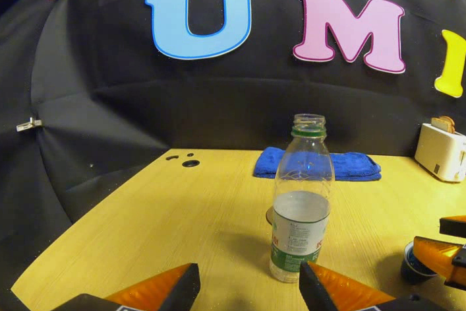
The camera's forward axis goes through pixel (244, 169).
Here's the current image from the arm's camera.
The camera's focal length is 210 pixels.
**Determine the vector, in centimetres, from the camera's origin to the bottle, with components along x forward, y left, z up.**
(16.7, -4.9, 0.1)

